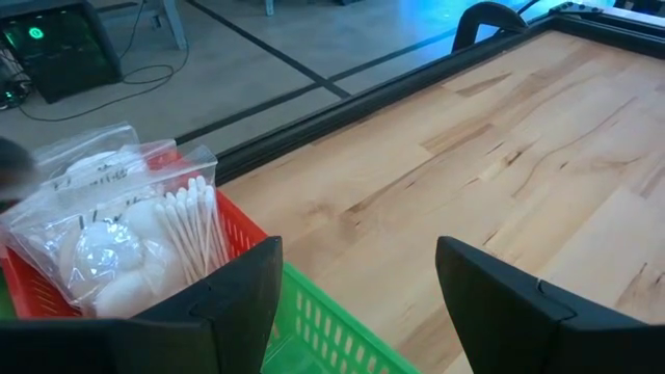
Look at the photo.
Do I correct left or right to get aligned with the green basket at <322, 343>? Left.
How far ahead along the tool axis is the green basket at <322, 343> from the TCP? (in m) Around 0.045 m to go.
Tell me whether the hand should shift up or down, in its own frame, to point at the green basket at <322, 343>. It's down in the gripper's frame.
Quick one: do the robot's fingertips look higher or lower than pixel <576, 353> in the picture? In the picture, the robot's fingertips appear higher than pixel <576, 353>.
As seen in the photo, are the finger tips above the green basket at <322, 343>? Yes.
